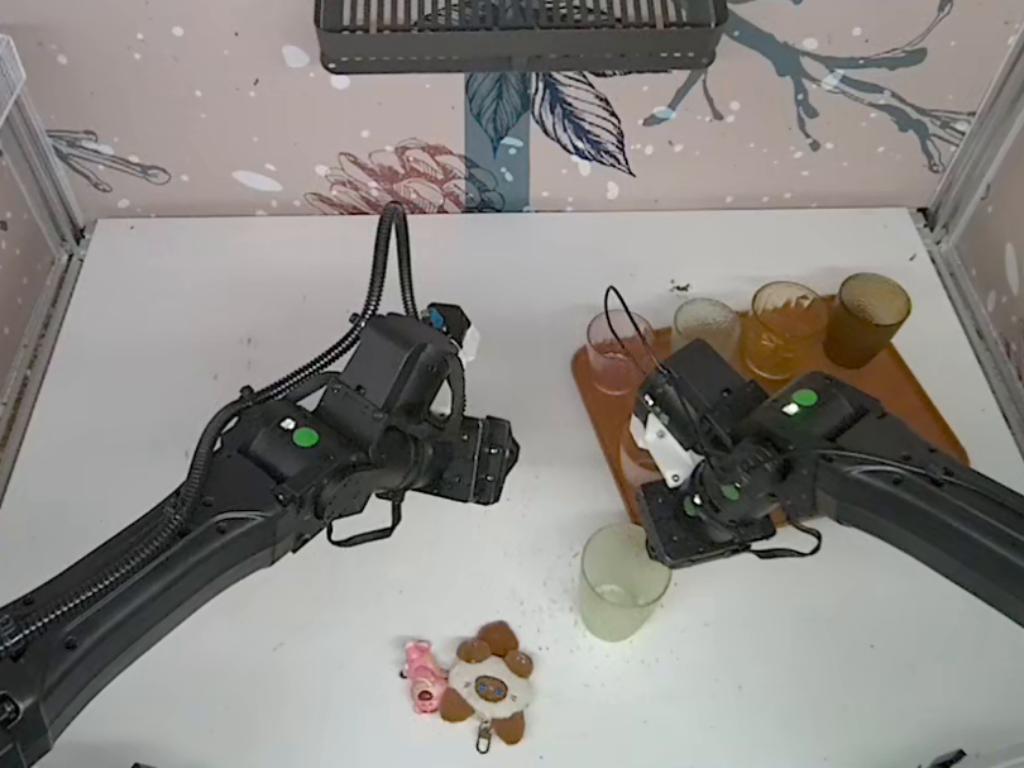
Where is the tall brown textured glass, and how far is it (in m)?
(871, 308), 1.060 m
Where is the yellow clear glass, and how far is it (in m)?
(779, 310), 1.059 m
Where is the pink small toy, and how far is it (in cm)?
(427, 682), 81.3 cm
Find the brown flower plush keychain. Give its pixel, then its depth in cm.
(489, 685), 81.7 cm
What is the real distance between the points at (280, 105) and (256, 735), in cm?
70.0
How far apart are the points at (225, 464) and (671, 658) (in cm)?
52.7
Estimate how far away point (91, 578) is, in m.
0.469
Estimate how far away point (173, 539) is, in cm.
48.7
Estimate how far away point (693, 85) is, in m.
1.124
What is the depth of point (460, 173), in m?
1.220
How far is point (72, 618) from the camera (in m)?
0.447
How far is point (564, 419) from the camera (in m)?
1.026
